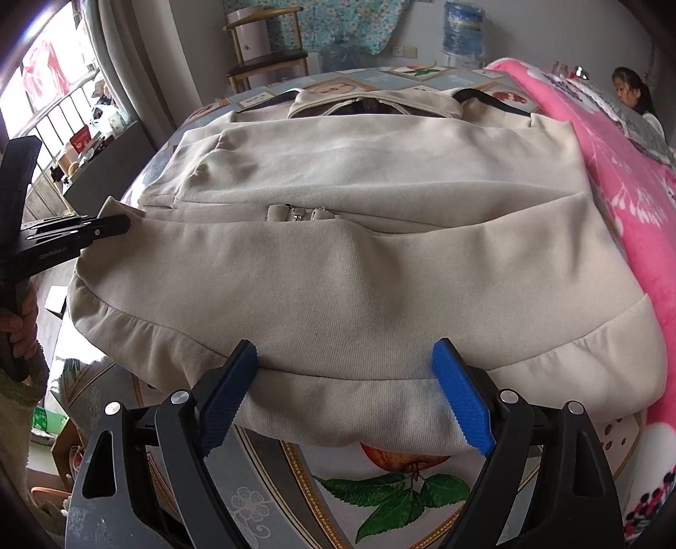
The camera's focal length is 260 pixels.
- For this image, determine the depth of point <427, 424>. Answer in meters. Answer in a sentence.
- The distance from the camera to point <427, 424> is 0.100 meters.
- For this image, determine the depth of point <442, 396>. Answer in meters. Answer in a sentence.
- The distance from the camera to point <442, 396> is 0.106 meters.
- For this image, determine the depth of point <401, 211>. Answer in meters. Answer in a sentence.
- The distance from the camera to point <401, 211> is 0.154 meters.
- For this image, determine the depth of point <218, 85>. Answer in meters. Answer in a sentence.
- The distance from the camera to point <218, 85> is 1.209 meters.
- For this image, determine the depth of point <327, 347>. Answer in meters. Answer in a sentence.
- The distance from the camera to point <327, 347> is 0.122 meters.
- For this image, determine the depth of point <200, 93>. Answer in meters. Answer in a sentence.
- The distance from the camera to point <200, 93> is 1.118 meters.
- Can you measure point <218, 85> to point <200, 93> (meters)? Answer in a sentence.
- Measured point to point, point <218, 85> and point <200, 93> are 0.167 meters apart.
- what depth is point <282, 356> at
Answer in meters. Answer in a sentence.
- The estimated depth of point <282, 356> from the camera is 0.122 meters.
